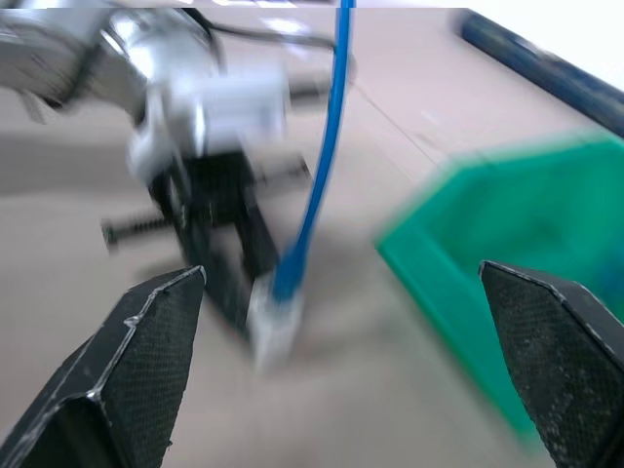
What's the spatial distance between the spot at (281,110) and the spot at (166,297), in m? 0.104 m
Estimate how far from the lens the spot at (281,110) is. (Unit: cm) 15.8 cm
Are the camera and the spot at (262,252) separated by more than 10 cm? yes
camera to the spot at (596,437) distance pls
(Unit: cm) 6.1 cm
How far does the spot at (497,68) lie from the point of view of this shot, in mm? 552 mm
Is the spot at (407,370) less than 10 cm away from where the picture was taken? no
